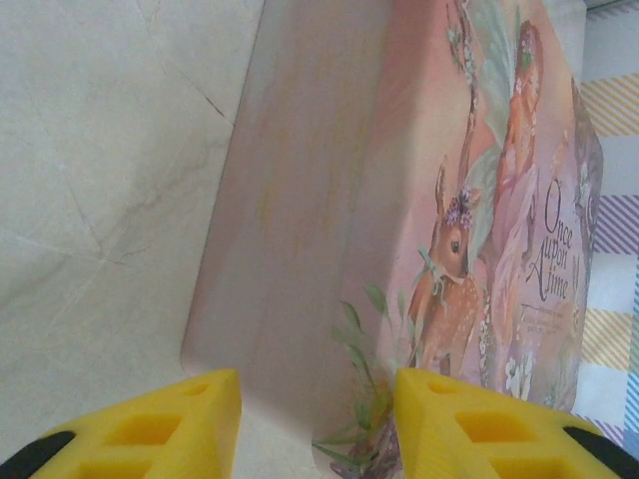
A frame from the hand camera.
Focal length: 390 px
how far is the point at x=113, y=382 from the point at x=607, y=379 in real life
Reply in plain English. Measured in 3D, the distance from the point at x=607, y=379 to the point at x=113, y=382 is 0.720 metres.
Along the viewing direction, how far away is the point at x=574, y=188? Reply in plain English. Judging by eye, the point at x=574, y=188 is 0.229 metres from the camera.
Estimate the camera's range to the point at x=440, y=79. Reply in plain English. In this image, the depth of the point at x=440, y=79 is roughly 0.108 metres.
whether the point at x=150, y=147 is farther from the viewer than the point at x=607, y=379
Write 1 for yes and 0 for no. 0
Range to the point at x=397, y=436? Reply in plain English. The point at x=397, y=436 sits 0.089 metres from the camera.
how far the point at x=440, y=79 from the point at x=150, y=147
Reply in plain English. The straight-line distance between the point at x=440, y=79 and the point at x=150, y=147 is 0.096 metres.
